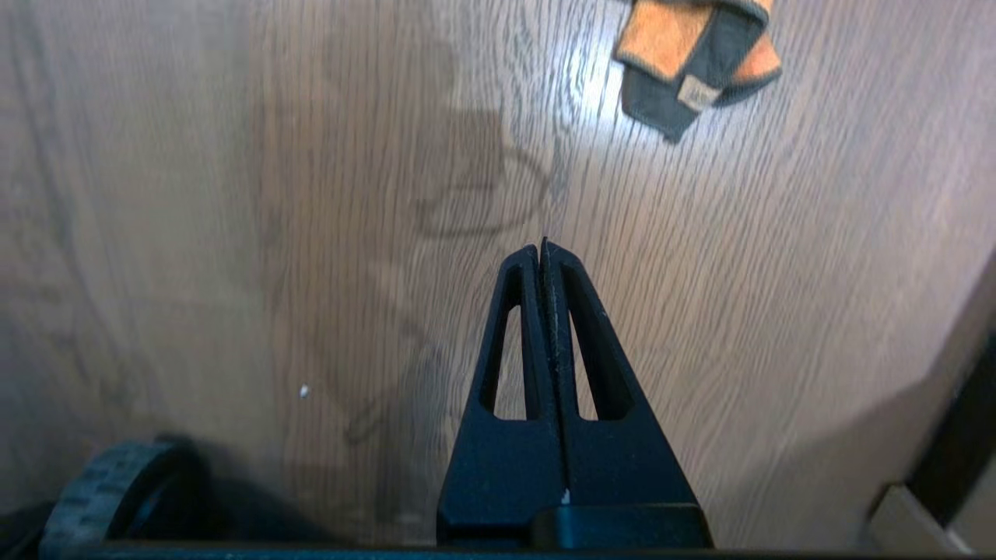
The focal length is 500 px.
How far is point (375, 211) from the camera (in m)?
0.41
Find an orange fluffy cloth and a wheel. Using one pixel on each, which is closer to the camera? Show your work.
Orange fluffy cloth: at (696, 53), depth ≈ 32.6 cm
Wheel: at (136, 496), depth ≈ 42.2 cm
Compare the depths: 32.6 < 42.2
Closer: orange fluffy cloth
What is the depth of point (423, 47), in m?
0.36
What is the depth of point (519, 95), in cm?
37.6
